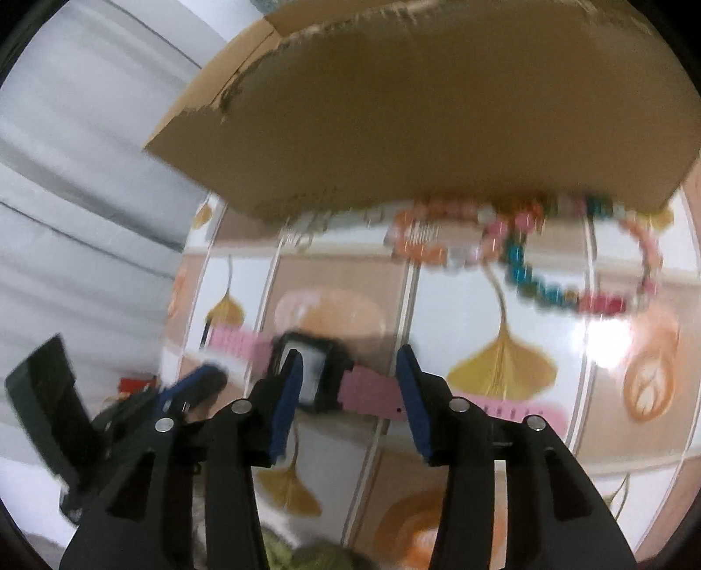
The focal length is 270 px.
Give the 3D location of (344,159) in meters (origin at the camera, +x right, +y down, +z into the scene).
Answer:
(-0.002, -0.065, 0.124)

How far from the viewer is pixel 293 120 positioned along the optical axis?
3.98 inches

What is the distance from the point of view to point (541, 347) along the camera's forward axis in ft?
0.288

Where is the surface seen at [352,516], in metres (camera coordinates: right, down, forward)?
(0.002, 0.114, 0.099)

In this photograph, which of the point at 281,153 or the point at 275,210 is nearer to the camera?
the point at 281,153

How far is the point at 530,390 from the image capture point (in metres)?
0.085

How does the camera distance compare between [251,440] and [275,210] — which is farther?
[275,210]

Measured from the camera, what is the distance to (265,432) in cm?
6.9

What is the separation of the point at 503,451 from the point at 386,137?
5.02 inches

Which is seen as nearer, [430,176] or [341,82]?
[341,82]

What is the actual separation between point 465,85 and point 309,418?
0.534 ft

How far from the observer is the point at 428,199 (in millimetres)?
139

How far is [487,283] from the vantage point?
10.7cm

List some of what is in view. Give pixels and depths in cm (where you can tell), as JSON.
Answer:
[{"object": "bead bracelets", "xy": [517, 273]}, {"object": "cardboard box", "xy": [438, 109], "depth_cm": 8.2}]

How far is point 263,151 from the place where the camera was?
124 mm

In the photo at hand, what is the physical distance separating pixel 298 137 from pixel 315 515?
195 millimetres

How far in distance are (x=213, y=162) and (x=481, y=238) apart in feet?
0.516

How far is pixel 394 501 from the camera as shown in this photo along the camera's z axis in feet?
0.311
